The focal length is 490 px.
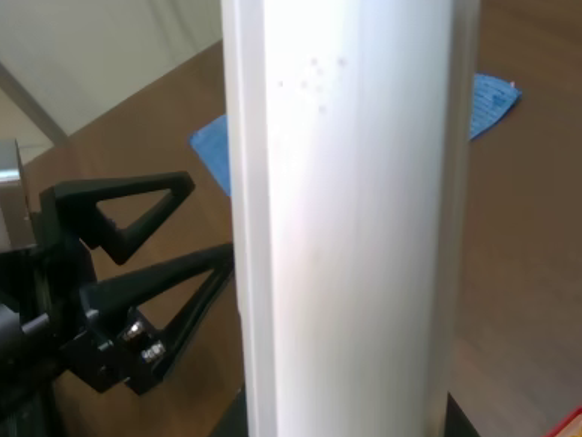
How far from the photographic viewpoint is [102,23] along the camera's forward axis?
1.501 m

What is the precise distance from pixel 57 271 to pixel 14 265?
0.021m

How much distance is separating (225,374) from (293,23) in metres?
0.416

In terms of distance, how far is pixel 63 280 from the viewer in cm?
27.7

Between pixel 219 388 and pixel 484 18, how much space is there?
547mm

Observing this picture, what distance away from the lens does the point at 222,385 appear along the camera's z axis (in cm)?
42.6

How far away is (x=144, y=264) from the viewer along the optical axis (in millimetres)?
557

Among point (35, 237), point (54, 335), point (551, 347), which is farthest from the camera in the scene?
point (551, 347)

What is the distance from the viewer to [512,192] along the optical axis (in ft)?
1.442

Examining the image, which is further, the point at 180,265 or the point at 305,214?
the point at 180,265

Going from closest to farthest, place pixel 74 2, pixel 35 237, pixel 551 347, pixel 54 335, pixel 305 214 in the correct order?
pixel 305 214
pixel 35 237
pixel 54 335
pixel 551 347
pixel 74 2

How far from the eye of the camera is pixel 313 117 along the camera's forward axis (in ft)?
0.166

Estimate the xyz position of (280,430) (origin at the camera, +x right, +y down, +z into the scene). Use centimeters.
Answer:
(-0.1, 2.6, 6.0)

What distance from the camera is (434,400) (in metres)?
0.061

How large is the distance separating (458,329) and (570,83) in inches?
12.19

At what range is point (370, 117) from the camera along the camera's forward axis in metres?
0.050

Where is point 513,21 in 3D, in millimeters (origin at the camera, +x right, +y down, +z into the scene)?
(281, -248, 595)

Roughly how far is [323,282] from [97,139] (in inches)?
30.71

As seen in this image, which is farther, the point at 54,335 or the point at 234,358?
the point at 234,358

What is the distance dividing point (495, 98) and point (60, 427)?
1.744ft

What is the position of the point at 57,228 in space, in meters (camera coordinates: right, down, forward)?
(-0.131, 0.006, 0.290)

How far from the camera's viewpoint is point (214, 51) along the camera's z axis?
812mm

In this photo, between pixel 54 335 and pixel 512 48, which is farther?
pixel 512 48
